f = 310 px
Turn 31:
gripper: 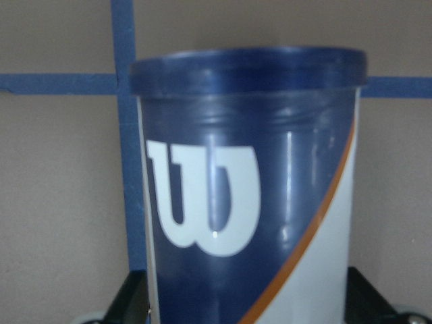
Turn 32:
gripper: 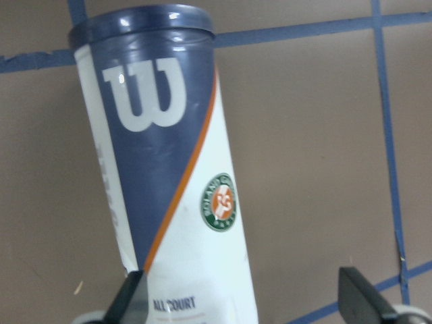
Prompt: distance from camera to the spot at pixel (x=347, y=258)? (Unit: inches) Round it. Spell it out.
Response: twelve inches

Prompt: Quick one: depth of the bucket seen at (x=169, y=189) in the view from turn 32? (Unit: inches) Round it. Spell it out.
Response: six inches

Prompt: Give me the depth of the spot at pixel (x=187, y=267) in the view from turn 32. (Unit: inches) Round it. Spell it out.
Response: six inches

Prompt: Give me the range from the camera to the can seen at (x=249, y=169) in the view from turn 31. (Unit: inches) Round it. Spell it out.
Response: three inches

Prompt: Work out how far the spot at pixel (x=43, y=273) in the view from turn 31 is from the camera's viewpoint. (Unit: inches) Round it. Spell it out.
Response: seven inches

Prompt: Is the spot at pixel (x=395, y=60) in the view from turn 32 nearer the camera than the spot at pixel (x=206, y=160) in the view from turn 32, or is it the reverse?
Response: the spot at pixel (x=206, y=160) in the view from turn 32

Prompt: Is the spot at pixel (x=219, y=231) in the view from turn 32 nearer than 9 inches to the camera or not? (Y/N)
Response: Y

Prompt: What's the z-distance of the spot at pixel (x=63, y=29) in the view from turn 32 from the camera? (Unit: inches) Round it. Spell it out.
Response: eight inches

